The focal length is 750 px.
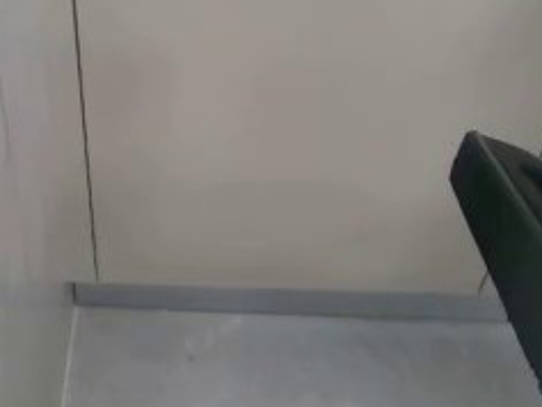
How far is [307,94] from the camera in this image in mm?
628

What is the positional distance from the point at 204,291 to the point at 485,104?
0.373 m

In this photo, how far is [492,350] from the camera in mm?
918

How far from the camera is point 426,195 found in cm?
72.4

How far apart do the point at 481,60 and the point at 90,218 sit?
36.6 centimetres

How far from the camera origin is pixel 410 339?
912 mm

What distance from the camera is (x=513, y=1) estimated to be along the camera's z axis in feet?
1.936

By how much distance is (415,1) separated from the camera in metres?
0.579

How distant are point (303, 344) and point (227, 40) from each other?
42.4 cm

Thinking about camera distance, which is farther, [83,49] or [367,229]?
[367,229]

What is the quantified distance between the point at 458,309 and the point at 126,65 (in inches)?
20.99

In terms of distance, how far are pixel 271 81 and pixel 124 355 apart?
1.263ft

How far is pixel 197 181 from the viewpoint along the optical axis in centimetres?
68.4

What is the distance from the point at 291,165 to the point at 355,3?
164 millimetres

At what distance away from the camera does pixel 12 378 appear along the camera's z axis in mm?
513

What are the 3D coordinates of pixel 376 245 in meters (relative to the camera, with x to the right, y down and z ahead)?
(0.099, 0.041, 0.769)

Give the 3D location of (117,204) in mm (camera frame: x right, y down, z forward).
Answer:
(-146, 1, 690)

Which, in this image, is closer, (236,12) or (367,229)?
(236,12)

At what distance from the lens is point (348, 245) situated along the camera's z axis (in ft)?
2.511

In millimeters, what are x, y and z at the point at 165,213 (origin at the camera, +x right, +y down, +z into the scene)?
(-103, 9, 709)
